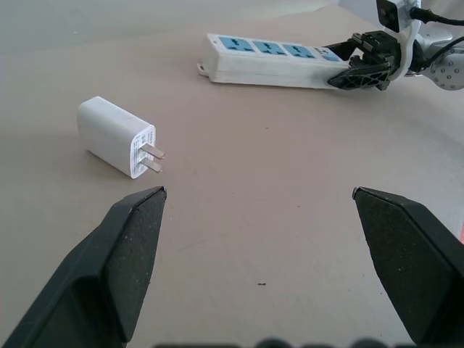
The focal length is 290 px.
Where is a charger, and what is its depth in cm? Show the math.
Position in the image: (117, 147)
Opposite edges: (77, 111), (153, 158)
Size in pixels = sqrt((153 - 77)^2 + (158 - 111)^2) = 89 px
Real size: about 5.9 cm
Depth = focal length * real size / size in pixels = 290 * 5.9 / 89 = 19.2 cm
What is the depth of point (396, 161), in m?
0.313
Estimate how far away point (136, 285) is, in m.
0.074
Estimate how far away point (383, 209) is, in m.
0.085
